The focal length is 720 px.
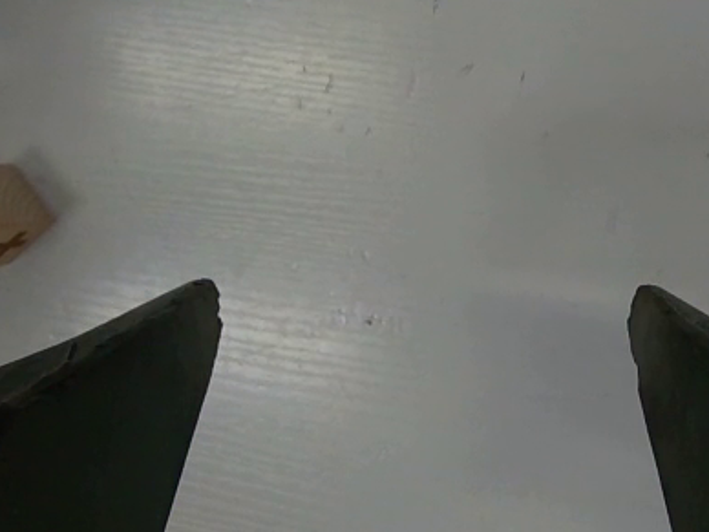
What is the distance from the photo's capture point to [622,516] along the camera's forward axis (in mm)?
255

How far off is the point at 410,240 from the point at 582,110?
77 millimetres

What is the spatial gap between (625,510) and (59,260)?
23.8cm

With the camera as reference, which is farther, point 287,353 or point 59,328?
point 59,328

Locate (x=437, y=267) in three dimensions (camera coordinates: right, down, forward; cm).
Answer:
(3.1, 0.1, 26.1)

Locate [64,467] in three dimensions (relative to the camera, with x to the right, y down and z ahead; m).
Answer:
(-0.037, 0.026, 0.100)

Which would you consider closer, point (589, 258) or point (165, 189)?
point (589, 258)

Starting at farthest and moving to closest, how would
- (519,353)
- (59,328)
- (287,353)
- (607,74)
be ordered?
1. (59,328)
2. (287,353)
3. (519,353)
4. (607,74)

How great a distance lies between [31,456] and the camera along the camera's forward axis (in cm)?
9.2

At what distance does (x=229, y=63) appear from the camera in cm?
27.2

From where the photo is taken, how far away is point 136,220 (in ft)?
0.957

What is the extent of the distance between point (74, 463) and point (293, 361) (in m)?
0.180

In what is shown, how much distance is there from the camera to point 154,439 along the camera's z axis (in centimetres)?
12.7

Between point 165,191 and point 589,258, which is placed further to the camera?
point 165,191

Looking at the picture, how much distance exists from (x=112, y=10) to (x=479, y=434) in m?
0.213

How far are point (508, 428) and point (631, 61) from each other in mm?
138

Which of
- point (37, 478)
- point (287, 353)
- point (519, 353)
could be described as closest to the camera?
point (37, 478)

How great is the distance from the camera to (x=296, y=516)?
0.952 feet

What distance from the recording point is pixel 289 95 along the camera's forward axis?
267 millimetres

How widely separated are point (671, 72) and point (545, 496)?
15.8 cm

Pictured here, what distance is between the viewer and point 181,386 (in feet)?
0.451

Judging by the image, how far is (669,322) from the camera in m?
0.118

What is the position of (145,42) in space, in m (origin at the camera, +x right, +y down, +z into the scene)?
(-0.080, -0.086, 0.280)
